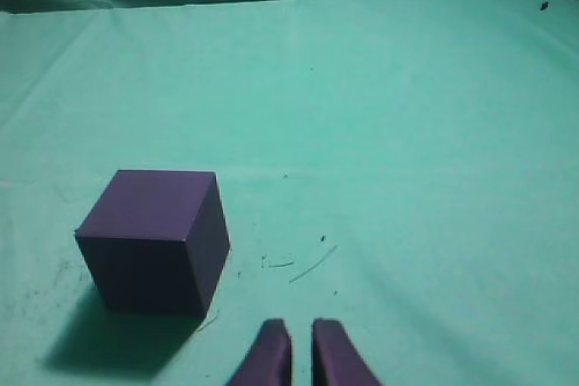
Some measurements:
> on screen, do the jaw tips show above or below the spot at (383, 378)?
The jaw tips appear above the spot at (383, 378) in the photo.
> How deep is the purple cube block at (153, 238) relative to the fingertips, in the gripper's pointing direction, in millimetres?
It's 127 millimetres.
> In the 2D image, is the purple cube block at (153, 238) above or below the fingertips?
In the 2D image, the purple cube block at (153, 238) is above the fingertips.
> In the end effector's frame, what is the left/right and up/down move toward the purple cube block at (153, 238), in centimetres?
Shift 6.2 centimetres left and 5.0 centimetres down.
